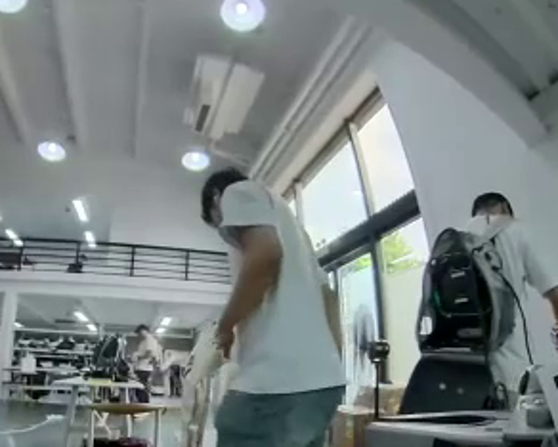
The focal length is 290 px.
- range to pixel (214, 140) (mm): 5741
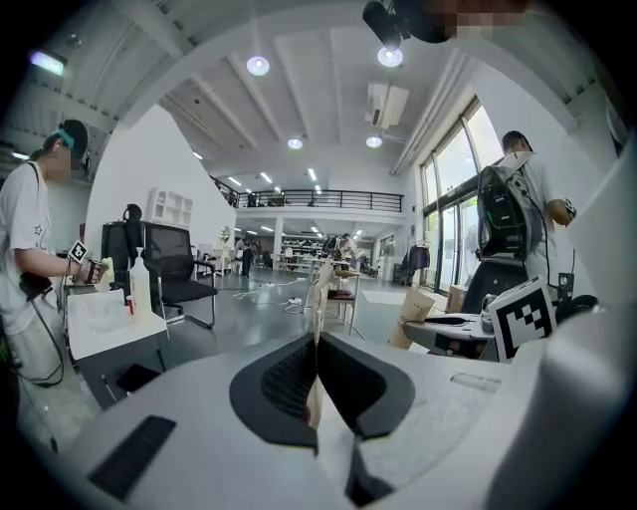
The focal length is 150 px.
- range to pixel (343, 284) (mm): 4438
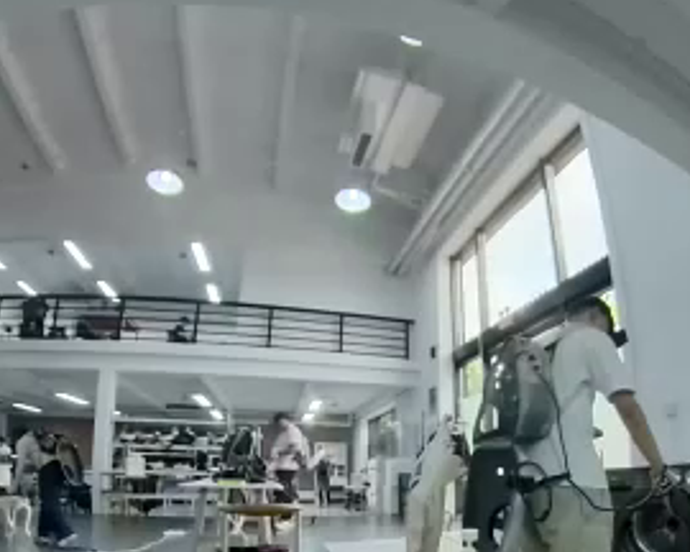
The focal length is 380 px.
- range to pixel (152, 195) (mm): 7203
